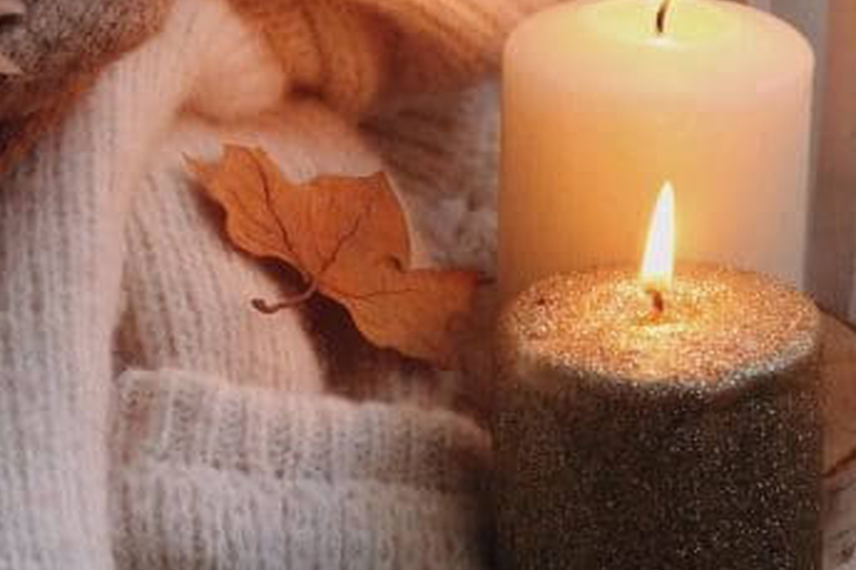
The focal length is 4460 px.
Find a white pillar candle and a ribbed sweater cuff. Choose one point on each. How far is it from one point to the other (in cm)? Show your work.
White pillar candle: pixel (650, 133), depth ~ 99.6 cm
Ribbed sweater cuff: pixel (309, 521), depth ~ 95.0 cm
Gap across the image ~ 11.4 cm
Depth gap = 99.6 - 95.0 = 4.6 cm
Straight-line distance = sqrt(gap across the image**2 + depth gap**2) = sqrt(11.4**2 + 4.6**2) = 12.3 cm
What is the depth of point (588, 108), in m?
1.001
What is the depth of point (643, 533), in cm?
93.6
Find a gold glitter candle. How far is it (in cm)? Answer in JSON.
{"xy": [658, 523], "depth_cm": 93.4}
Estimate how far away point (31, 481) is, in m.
0.933
